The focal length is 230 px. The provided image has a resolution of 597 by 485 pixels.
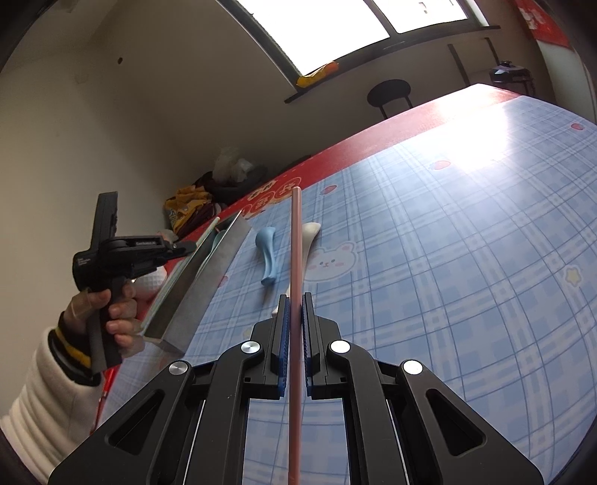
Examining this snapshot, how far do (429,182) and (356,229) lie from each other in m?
0.104

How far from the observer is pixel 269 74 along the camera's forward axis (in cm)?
99.4

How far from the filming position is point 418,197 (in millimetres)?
216

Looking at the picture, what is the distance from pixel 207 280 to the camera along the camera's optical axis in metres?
0.324

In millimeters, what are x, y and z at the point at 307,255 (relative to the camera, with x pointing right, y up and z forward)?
(14, -8, 254)

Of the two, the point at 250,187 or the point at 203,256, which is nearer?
the point at 203,256

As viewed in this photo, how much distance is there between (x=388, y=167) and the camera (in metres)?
0.302

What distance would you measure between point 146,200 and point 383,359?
1.263 meters

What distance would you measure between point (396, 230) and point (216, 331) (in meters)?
0.230

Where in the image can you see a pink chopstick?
(295,243)

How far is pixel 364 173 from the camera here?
332 millimetres

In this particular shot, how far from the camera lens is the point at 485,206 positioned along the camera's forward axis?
0.149m

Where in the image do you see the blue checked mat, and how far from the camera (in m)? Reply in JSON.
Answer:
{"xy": [447, 261], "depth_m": 0.144}

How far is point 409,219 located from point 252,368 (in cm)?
19.5

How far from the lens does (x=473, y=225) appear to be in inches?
5.81

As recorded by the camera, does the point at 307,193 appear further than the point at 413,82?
No

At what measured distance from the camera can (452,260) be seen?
0.142 m

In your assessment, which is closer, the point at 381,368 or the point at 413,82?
the point at 381,368

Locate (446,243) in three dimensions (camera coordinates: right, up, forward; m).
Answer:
(0.122, 0.004, 0.156)
